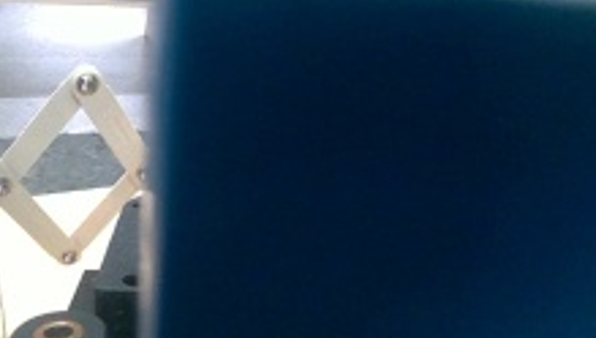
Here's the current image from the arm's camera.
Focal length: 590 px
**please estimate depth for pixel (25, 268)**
0.33 meters

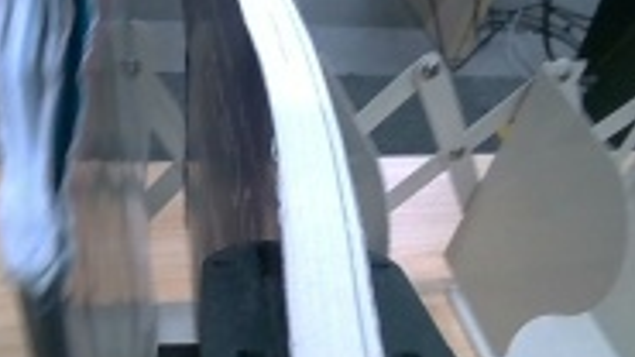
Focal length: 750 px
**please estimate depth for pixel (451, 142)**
0.39 meters

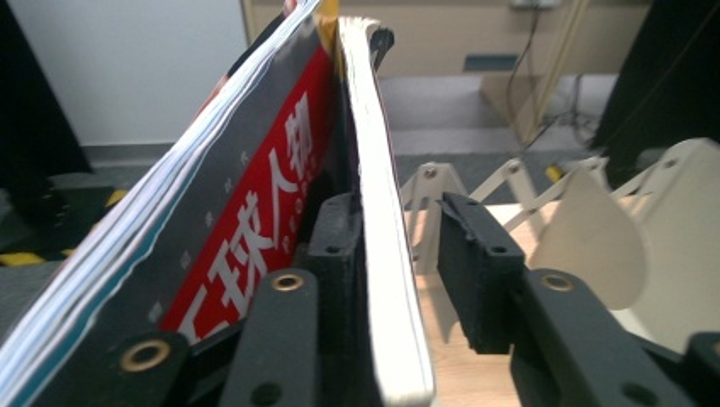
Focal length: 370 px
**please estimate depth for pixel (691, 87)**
1.18 meters

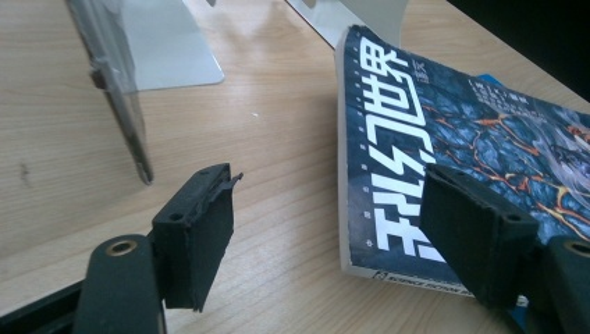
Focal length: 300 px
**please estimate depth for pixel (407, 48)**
0.37 meters

